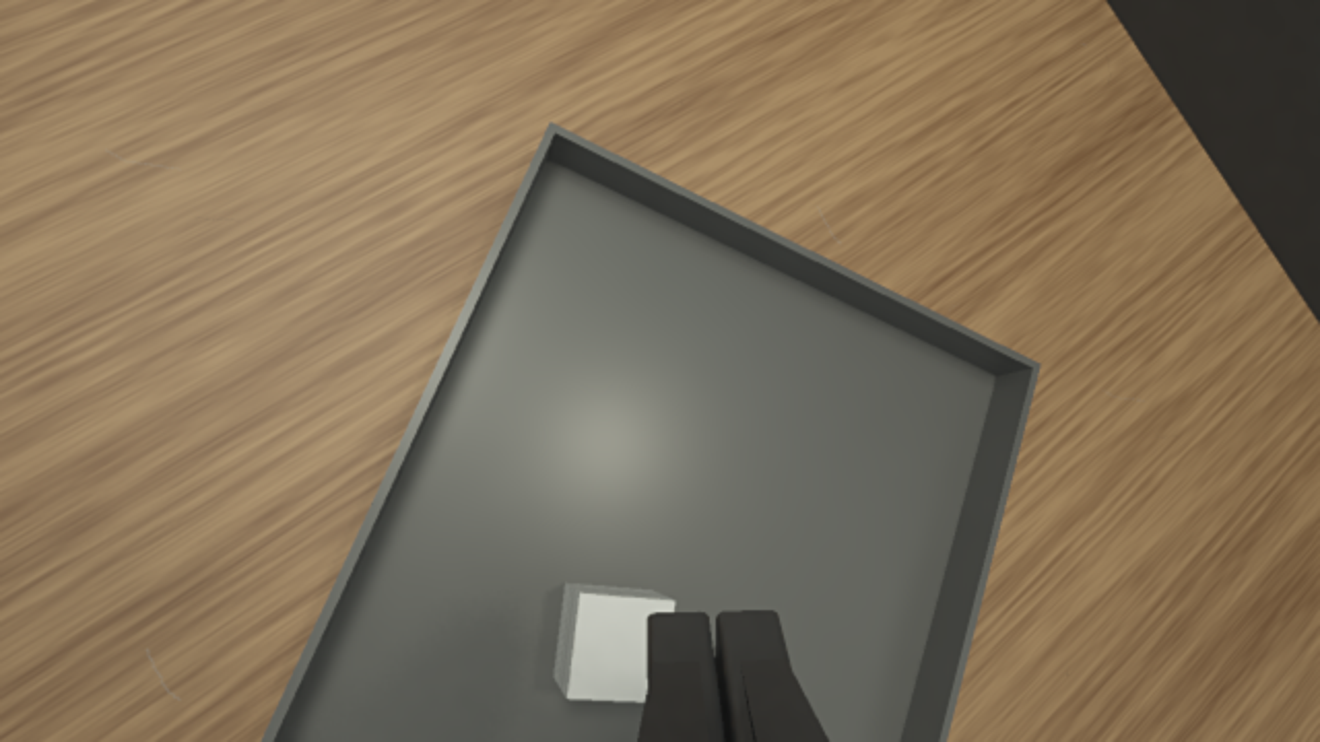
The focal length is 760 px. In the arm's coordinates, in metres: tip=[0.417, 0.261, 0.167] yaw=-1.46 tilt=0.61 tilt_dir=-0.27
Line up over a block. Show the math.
Block: pixel (605, 642)
Going straight down, the gripper lands at: (583, 580)
Offset right in the picture ~ 0.001 m
Offset up in the picture ~ -0.013 m
Picture right, in the arm's axes = (cos(yaw), sin(yaw)) = (cos(-1.46), sin(-1.46)) = (0.111, -0.994)
Picture up, in the arm's axes = (-sin(yaw), cos(yaw)) = (0.994, 0.111)
Move = offset right * picture right + offset up * picture up = 0.001 * (0.111, -0.994) + (-0.013) * (0.994, 0.111) = (-0.013, -0.002) m
New position = tip + move = (0.417, 0.261) + (-0.013, -0.002) = (0.404, 0.259) m
Distance to move = sqrt((-0.013)**2 + (-0.002)**2) = 0.013 m
Already lined up (within 0.02 m)? 0.013 < 0.02, so yes
